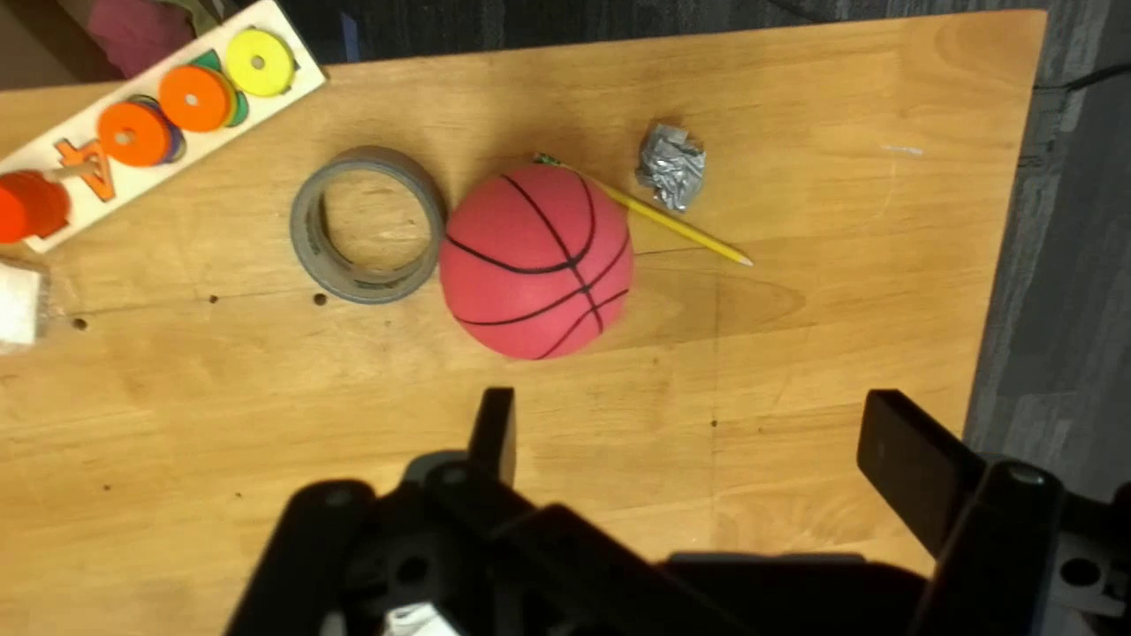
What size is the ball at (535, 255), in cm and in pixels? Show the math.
Real size ≈ 11.2 cm
Edges: (535, 164), (535, 359)
Size in the image = 359 - 164 = 195 px
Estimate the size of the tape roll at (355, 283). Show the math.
Real size ≈ 9.6 cm
Edges: (309, 274), (431, 179)
Size in the image = √((431 - 309)² + (274 - 179)²) = 155 px
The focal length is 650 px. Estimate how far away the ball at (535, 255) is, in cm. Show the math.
Distance from the camera = focal length · real size / size in the image = 650 · 11.2 / 195 = 37.3 cm
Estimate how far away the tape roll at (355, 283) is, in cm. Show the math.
Distance from the camera = focal length · real size / size in the image = 650 · 9.6 / 155 = 40.3 cm
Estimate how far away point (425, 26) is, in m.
1.176
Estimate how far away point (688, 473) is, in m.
0.552
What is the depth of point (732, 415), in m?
0.536
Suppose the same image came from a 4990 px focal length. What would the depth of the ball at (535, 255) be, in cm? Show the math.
Distance from the camera = focal length · real size / size in the image = 4990 · 11.2 / 195 = 286.6 cm
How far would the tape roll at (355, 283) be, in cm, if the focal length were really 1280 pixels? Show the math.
Distance from the camera = focal length · real size / size in the image = 1280 · 9.6 / 155 = 79.3 cm
